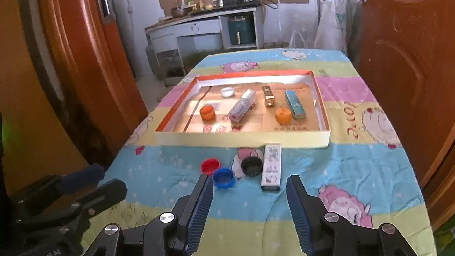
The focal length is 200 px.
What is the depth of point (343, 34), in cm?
127.6
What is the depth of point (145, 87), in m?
2.265
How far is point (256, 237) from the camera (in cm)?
20.0
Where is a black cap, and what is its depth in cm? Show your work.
Location: (252, 165)
Edges: (240, 166), (262, 166)
Span in pixels = 262 - 240 = 22 px
Real span: about 3.1 cm
Depth = focal length * real span / span in pixels = 200 * 3.1 / 22 = 28.2 cm
